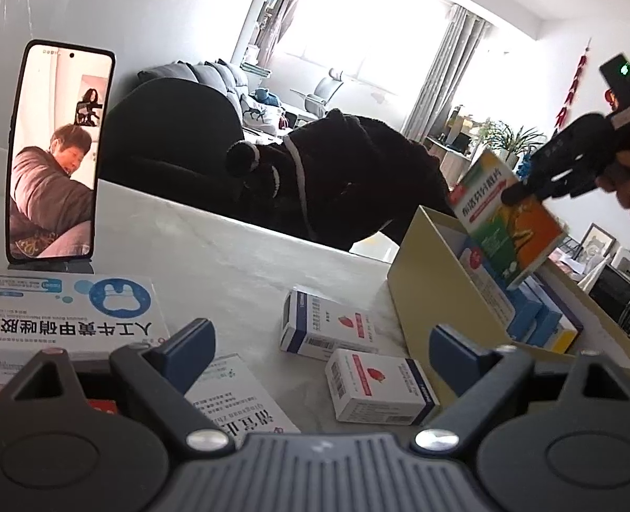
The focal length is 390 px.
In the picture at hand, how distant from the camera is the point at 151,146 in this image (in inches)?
41.23

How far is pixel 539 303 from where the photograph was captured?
36.4 cm

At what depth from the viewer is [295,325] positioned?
33.5cm

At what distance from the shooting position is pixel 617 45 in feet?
7.284

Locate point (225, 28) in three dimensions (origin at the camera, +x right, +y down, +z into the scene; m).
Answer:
(-0.668, -1.655, 2.475)

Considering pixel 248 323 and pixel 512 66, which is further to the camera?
pixel 512 66

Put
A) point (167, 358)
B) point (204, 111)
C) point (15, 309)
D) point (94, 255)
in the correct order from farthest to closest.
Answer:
point (204, 111)
point (94, 255)
point (15, 309)
point (167, 358)

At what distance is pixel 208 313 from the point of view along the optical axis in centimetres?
35.0

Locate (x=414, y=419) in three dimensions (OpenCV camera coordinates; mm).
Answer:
(82, 138, 303)

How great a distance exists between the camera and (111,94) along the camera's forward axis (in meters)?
1.016

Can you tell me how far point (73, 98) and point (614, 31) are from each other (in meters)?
3.876

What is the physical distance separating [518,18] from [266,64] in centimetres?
290.4

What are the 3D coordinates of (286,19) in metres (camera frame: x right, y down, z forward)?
(-0.337, -2.705, 3.929)

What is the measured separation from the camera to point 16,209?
0.220 meters

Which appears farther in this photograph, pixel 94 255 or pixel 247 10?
pixel 247 10

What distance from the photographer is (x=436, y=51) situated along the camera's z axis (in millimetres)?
4179

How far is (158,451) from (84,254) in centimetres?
26.8

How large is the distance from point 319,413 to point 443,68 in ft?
16.157

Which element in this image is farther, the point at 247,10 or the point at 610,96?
the point at 247,10

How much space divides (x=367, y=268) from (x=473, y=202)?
0.628 feet

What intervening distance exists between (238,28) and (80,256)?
3.608 metres

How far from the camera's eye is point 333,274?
0.506m

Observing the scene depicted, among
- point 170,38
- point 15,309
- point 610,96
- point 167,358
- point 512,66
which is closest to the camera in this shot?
point 167,358
